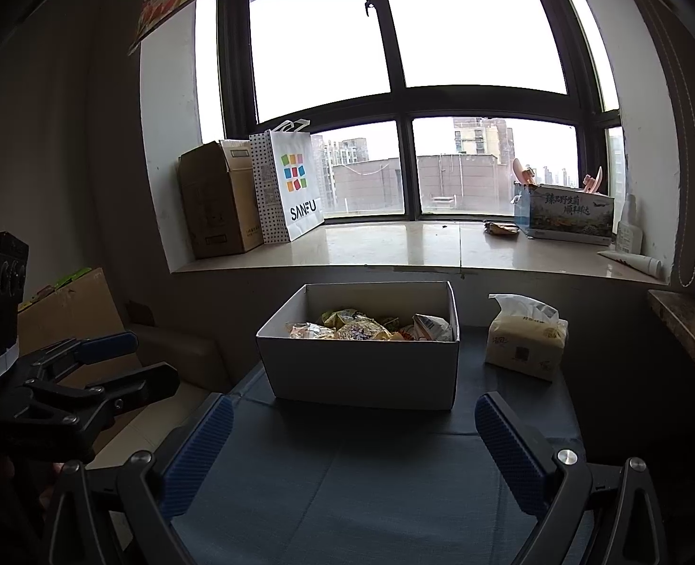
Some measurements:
The distance of the windowsill at pixel <404, 249> from the surface at <337, 529> is about 24.3 in.
The depth of the surface at <407, 163> is 40.6 in.
Between the surface at <298, 167> and the surface at <407, 163>, the distance is 16.0 in.
